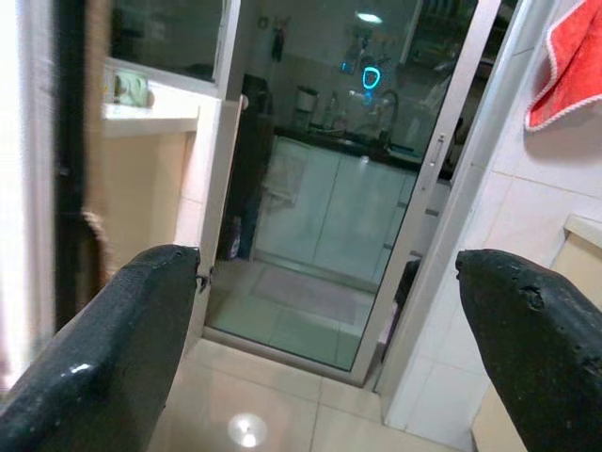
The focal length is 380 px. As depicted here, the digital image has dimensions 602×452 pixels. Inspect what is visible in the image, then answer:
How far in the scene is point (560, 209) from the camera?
866mm

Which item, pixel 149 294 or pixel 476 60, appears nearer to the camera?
pixel 149 294

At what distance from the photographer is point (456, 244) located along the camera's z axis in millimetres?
940

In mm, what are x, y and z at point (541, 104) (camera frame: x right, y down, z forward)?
(512, -247, 807)

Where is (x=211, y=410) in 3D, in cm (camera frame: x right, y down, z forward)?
(-24.3, 51.1, 102.6)

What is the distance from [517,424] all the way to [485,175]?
908 mm

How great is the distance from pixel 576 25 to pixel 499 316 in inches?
34.52

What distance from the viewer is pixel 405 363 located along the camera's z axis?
3.471 ft

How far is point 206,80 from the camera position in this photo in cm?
98.5

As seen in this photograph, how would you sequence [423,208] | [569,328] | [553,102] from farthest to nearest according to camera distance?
[423,208] > [553,102] > [569,328]

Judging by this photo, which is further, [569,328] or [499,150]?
[499,150]

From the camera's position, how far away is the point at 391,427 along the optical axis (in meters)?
1.102

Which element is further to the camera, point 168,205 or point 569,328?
point 168,205

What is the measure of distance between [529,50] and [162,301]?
0.993 meters

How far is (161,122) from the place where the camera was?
82.4cm

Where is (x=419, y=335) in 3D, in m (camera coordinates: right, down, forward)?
(0.317, 0.308, 1.021)

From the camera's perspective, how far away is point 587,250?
80.9 centimetres

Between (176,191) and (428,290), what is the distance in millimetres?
712

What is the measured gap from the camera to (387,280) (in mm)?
1158

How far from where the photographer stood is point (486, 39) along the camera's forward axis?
3.021ft

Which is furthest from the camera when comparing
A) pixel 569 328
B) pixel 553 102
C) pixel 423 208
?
pixel 423 208

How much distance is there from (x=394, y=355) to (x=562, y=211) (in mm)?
597

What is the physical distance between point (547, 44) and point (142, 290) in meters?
0.919
